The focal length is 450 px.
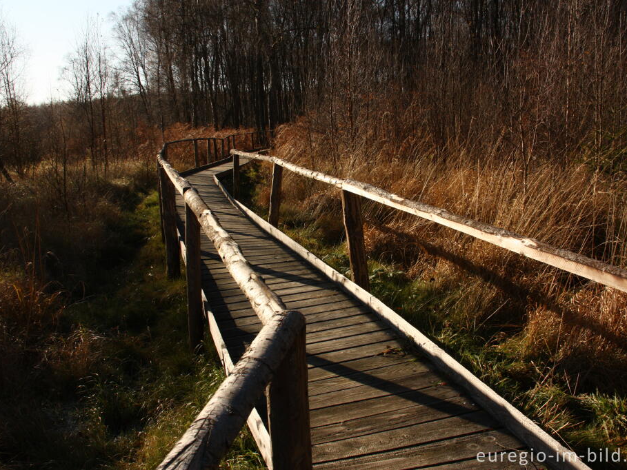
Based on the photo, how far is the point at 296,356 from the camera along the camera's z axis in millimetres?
1397

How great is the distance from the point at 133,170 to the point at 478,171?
38.0 ft

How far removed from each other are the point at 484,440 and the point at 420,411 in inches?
14.6

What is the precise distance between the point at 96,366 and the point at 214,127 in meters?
23.8

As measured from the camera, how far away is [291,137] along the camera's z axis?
12.0 m

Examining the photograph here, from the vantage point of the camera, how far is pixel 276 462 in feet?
4.64

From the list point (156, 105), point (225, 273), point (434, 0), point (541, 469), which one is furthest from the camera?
point (156, 105)

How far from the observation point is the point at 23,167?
38.9ft

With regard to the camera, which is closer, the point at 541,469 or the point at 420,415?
the point at 541,469

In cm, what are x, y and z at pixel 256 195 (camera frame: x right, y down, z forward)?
(-132, -91, 1032)

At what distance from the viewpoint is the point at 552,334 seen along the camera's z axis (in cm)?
350

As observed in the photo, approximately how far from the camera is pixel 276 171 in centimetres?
690

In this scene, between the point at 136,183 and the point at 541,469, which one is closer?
the point at 541,469

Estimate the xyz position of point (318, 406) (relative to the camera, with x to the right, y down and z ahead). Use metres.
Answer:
(0.03, 1.02, 2.68)

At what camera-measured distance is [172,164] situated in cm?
1516

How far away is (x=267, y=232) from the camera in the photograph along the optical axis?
22.1 feet

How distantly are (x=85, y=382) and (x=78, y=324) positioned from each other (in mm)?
1203

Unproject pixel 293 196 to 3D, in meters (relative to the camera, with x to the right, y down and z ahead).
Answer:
(-0.38, -0.72, 8.50)

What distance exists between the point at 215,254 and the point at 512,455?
4.36 meters

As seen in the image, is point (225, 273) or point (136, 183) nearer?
point (225, 273)

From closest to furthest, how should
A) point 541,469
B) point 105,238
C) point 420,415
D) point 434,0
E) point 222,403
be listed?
point 222,403
point 541,469
point 420,415
point 105,238
point 434,0

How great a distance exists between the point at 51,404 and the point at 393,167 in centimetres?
539

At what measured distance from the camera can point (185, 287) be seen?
19.3 feet
